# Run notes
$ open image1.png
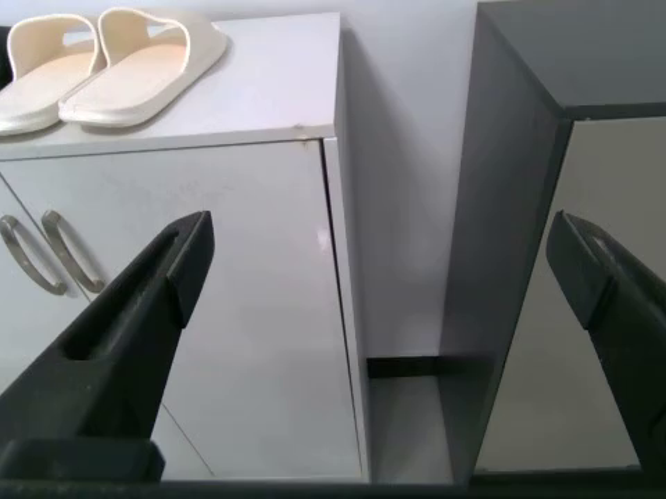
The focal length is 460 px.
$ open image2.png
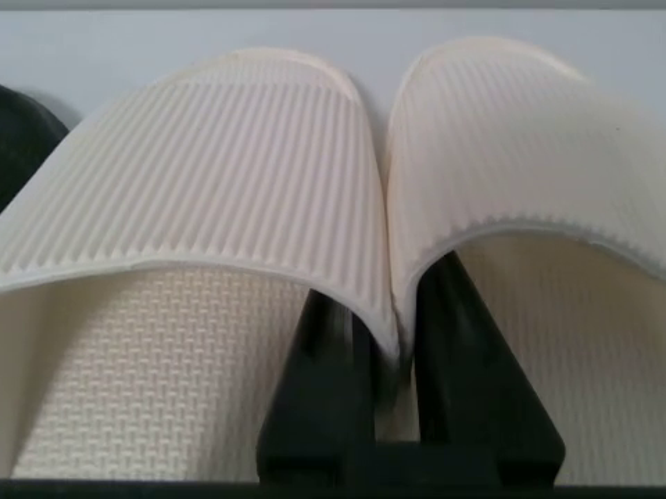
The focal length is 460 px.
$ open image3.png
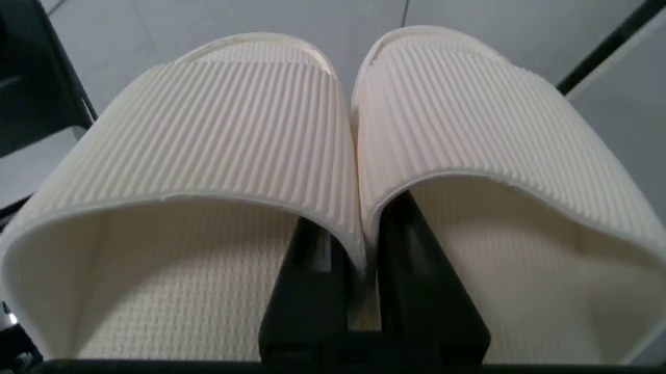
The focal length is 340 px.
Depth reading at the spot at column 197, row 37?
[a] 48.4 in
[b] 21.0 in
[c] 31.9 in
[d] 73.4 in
c

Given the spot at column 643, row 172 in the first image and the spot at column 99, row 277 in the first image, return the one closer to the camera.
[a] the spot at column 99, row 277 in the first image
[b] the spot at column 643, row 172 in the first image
b

